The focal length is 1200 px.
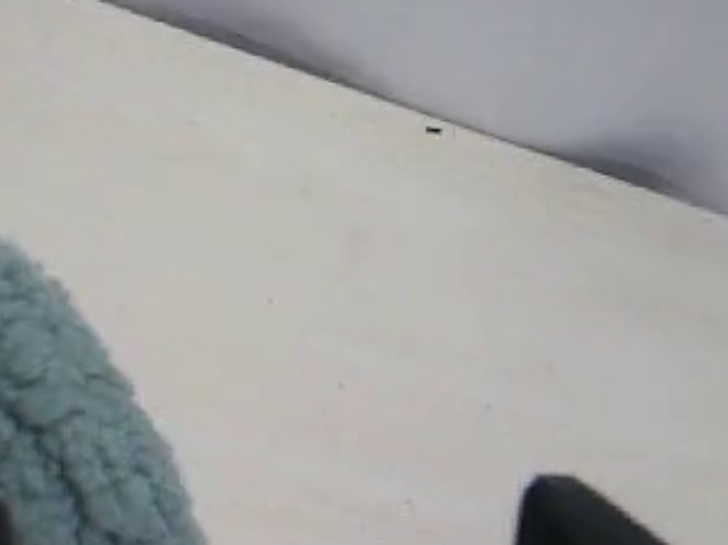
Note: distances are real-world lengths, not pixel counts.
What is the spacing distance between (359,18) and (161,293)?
13.6 centimetres

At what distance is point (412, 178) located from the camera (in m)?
0.49

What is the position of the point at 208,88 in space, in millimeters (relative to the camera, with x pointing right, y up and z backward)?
(-60, 71, -458)

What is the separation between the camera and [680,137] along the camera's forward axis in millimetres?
522

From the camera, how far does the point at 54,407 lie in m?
0.15

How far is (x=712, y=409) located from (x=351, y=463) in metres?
0.17

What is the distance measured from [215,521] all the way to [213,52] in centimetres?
18.7

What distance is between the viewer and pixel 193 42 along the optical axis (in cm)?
46.4

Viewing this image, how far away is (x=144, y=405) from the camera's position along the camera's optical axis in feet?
1.27

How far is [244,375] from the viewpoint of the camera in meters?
0.41

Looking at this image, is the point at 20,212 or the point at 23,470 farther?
the point at 20,212

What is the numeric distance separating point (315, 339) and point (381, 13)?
0.13m

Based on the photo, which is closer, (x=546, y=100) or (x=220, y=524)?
(x=220, y=524)

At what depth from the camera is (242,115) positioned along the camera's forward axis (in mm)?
460

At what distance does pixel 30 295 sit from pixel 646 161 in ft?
1.35

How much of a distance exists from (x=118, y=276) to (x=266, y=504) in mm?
92

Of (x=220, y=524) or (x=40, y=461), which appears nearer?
(x=40, y=461)

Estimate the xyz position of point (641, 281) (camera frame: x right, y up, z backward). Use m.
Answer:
(0.114, -0.004, -0.519)

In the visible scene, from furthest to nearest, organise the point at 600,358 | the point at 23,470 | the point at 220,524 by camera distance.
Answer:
the point at 600,358 > the point at 220,524 > the point at 23,470

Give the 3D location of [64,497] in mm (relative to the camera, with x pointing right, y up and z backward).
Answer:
(-40, -30, -156)

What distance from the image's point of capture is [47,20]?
43.6cm

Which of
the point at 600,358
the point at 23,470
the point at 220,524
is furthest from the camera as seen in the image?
the point at 600,358

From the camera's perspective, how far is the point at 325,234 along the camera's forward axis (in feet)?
1.49
